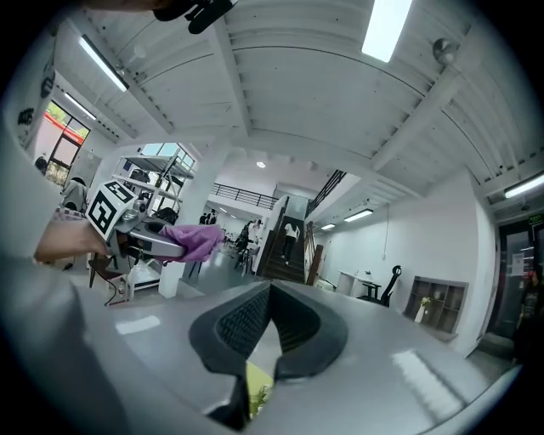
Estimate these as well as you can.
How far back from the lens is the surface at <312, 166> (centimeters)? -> The surface at <312, 166> sits 673.0 centimeters from the camera.
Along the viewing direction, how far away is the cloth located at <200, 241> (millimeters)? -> In this image, the depth of the cloth located at <200, 241> is roughly 204 millimeters.
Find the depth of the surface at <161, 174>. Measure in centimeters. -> Seen from the camera, the surface at <161, 174> lies at a depth of 119.4 centimeters.
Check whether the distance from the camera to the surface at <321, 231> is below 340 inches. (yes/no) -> Yes
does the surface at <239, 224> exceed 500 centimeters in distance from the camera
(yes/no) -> Yes
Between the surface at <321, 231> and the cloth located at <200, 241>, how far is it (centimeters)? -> The cloth located at <200, 241> and the surface at <321, 231> sit about 564.2 centimeters from each other.
